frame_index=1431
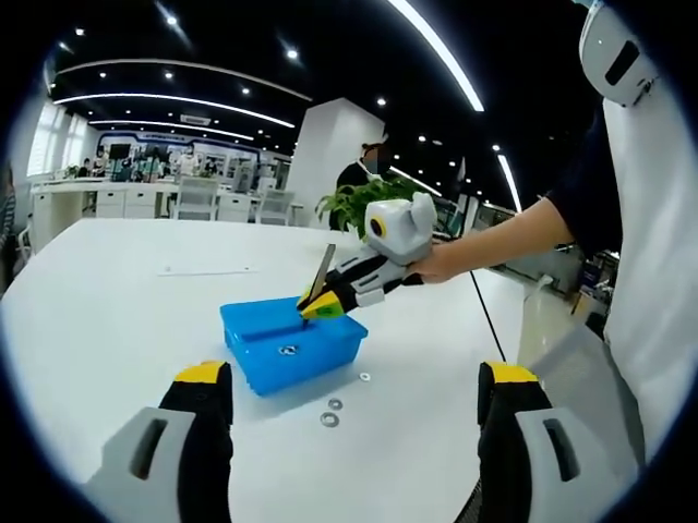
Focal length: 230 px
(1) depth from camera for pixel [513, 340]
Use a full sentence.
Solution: Pixel [513, 340] sits 0.462 m from the camera.
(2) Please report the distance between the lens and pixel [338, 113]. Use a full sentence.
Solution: Along the camera's viewing axis, pixel [338, 113] is 2.933 m out.
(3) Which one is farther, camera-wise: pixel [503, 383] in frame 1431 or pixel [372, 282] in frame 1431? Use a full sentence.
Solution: For pixel [503, 383] in frame 1431 versus pixel [372, 282] in frame 1431, the deeper object is pixel [372, 282] in frame 1431.
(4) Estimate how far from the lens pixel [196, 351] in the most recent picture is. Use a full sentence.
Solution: The camera sees pixel [196, 351] in the most recent picture at a depth of 0.222 m.
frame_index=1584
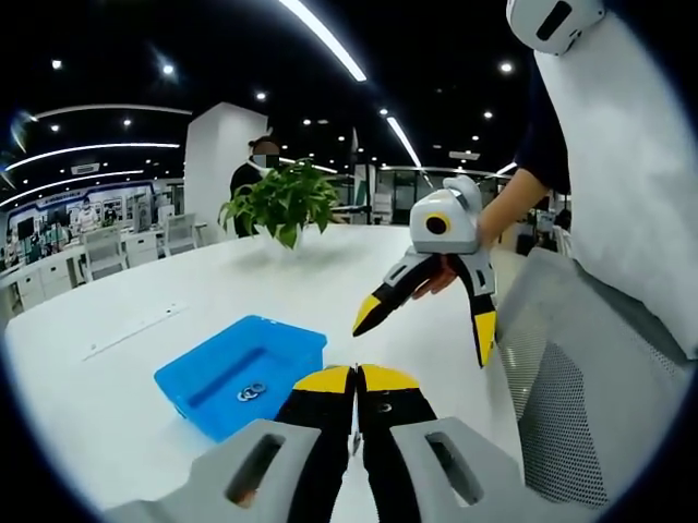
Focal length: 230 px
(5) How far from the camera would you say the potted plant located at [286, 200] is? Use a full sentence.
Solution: The z-distance from the camera to the potted plant located at [286, 200] is 0.589 m.
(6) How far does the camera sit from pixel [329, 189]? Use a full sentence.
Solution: Pixel [329, 189] has a depth from the camera of 0.728 m.
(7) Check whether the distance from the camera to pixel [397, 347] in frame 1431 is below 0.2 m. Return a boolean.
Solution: False
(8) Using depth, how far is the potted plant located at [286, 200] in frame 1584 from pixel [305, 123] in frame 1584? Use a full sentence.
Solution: The Euclidean distance from the potted plant located at [286, 200] in frame 1584 to pixel [305, 123] in frame 1584 measures 4.255 m.
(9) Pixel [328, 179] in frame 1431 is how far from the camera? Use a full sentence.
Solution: Pixel [328, 179] in frame 1431 lies at roughly 3.227 m from the camera.
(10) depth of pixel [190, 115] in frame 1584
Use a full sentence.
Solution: From where the picture was taken, pixel [190, 115] in frame 1584 is about 2.567 m away.
